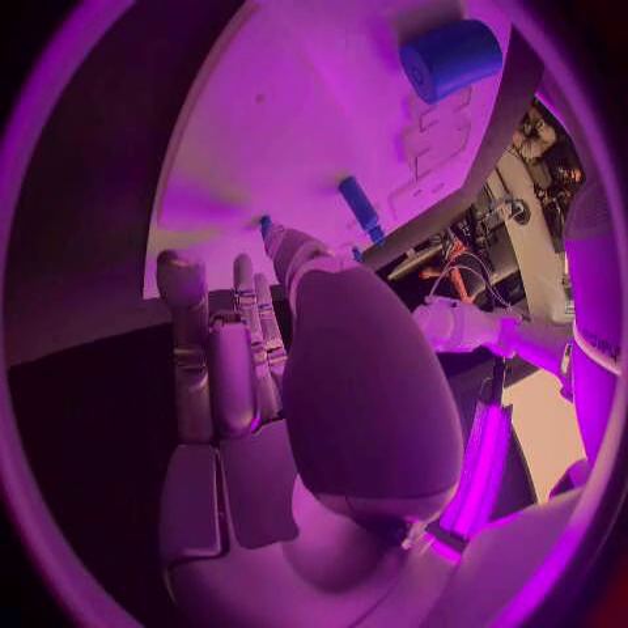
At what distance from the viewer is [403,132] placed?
0.369 feet

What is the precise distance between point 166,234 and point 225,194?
5.2cm

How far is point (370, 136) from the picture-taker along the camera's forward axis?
110mm

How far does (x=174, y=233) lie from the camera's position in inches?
4.14

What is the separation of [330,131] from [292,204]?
0.216 feet

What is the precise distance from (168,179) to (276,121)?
6.8cm

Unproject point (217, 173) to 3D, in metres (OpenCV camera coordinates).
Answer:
(-0.058, -0.070, 0.088)

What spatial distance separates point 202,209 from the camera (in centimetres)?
10.4

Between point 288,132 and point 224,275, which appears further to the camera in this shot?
point 224,275

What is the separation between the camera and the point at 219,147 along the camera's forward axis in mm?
74

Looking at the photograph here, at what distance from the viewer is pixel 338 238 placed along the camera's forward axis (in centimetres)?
26.5

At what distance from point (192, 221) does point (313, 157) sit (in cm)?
9.8

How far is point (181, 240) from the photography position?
11.5 centimetres

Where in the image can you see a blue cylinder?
[450, 59]

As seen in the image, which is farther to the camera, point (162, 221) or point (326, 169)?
point (326, 169)

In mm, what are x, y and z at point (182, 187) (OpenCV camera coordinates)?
(-79, -62, 81)

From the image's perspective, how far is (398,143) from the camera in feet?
0.40

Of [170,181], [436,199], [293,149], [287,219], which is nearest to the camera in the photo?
[170,181]
